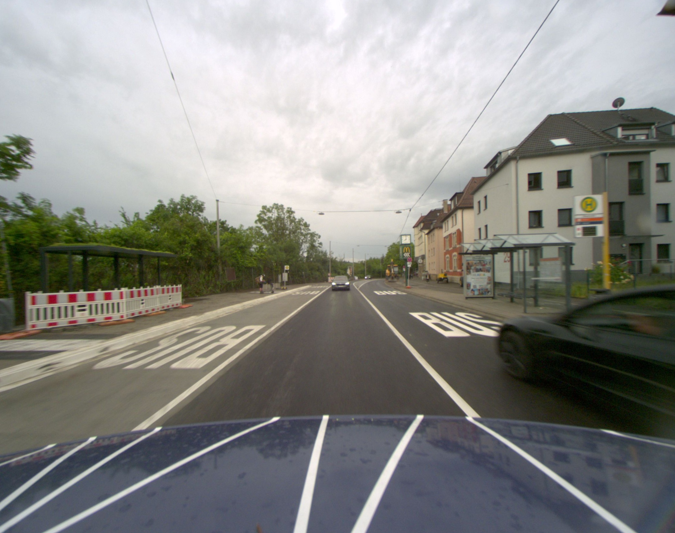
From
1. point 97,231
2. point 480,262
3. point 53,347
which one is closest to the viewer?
point 53,347

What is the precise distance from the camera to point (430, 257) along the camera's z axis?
199 feet

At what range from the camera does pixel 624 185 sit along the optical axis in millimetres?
20305

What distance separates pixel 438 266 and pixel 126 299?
51.3 m

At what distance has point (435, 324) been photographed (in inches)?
351

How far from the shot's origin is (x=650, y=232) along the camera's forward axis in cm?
2065

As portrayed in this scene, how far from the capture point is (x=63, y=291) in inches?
394

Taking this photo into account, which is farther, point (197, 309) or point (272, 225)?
point (272, 225)

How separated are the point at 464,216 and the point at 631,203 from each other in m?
17.0

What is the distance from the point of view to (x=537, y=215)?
22078 mm

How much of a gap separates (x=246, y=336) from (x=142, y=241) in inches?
477

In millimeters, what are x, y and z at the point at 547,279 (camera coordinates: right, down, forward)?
(7354, 474, 10162)

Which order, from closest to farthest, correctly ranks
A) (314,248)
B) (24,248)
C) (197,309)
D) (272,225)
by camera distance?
(24,248)
(197,309)
(272,225)
(314,248)

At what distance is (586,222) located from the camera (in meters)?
7.92

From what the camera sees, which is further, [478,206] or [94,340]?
[478,206]

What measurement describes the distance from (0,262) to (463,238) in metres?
38.9

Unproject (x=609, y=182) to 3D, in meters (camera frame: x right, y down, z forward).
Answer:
(18.73, -5.77, 20.33)

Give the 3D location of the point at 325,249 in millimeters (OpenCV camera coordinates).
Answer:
(-3196, -4033, 69783)

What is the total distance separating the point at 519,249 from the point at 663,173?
21.7 m

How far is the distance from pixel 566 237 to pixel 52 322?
29.4 metres

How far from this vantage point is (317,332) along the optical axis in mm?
7846

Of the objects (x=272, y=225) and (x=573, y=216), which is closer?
(x=573, y=216)

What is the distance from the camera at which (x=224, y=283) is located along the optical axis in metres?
23.9
